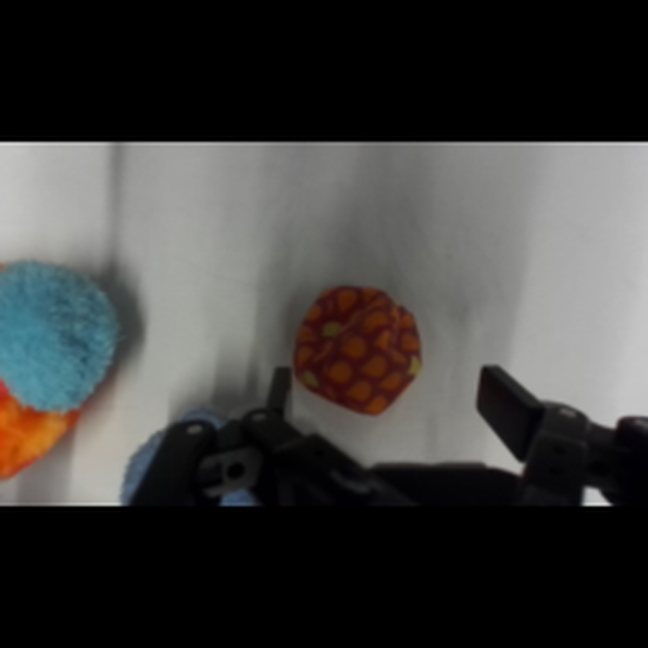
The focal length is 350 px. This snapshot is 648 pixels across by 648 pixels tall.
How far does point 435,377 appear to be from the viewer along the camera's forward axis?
220 millimetres

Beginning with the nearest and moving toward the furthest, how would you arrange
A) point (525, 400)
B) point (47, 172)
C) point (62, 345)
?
point (525, 400) → point (62, 345) → point (47, 172)

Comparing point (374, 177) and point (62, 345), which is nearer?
point (62, 345)

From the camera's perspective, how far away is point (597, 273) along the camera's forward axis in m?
0.219

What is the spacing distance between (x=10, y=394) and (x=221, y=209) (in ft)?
0.444

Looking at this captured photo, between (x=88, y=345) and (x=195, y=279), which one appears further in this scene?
(x=195, y=279)

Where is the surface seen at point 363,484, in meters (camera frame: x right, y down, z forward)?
(0.008, 0.034, 0.075)

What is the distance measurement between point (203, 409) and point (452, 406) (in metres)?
0.154

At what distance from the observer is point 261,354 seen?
214 mm

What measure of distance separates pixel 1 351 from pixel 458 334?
0.231 metres

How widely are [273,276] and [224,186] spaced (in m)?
0.059

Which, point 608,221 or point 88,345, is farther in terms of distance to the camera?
point 608,221

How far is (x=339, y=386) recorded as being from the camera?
0.162m

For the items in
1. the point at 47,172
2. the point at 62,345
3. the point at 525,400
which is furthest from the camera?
the point at 47,172

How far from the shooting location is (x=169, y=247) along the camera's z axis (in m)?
0.206

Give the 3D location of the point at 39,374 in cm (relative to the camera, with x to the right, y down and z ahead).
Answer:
(-12.5, 2.0, 15.3)

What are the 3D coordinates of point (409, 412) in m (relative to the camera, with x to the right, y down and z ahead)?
(0.053, 0.053, 0.221)

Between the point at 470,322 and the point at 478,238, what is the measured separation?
0.170ft

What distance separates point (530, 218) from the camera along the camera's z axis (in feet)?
0.705

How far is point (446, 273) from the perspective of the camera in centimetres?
21.5

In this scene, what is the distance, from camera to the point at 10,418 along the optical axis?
0.152 metres

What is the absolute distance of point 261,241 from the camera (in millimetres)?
208

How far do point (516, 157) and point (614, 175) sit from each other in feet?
0.205
